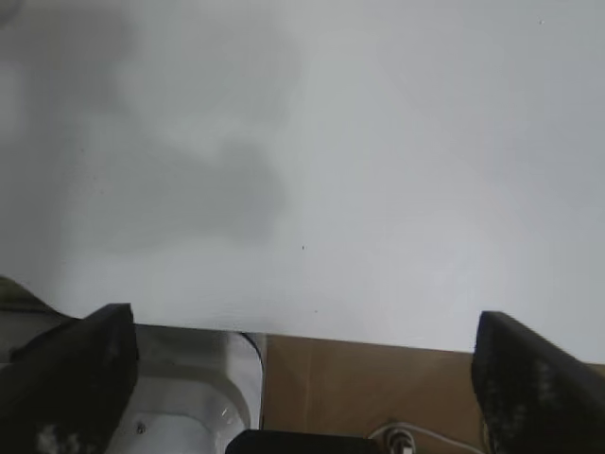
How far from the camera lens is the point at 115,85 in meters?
0.295

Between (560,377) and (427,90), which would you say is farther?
(427,90)

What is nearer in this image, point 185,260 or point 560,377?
point 560,377

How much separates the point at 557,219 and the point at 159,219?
257mm

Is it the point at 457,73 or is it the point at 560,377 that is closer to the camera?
the point at 560,377

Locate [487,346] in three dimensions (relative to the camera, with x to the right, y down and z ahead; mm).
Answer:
(41, 29, 115)

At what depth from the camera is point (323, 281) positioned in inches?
12.47

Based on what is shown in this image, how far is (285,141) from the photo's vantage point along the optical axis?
0.305 metres

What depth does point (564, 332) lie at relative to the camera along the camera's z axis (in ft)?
1.072

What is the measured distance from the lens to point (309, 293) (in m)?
0.318

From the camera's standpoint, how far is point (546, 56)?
0.302 m

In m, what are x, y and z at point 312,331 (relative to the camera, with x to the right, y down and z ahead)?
(0.000, 0.072, 0.321)

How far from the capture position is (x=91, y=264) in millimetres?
311

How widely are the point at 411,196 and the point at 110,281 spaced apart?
0.666 feet

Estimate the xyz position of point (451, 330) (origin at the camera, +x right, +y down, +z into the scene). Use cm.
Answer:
(9.2, 7.2, 32.4)

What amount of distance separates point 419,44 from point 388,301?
0.164 meters

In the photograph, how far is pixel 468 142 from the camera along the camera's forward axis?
0.309 meters

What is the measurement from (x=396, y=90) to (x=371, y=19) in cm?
4.6

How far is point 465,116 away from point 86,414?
0.275 m

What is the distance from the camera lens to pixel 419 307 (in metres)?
0.321

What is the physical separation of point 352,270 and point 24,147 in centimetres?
22.1
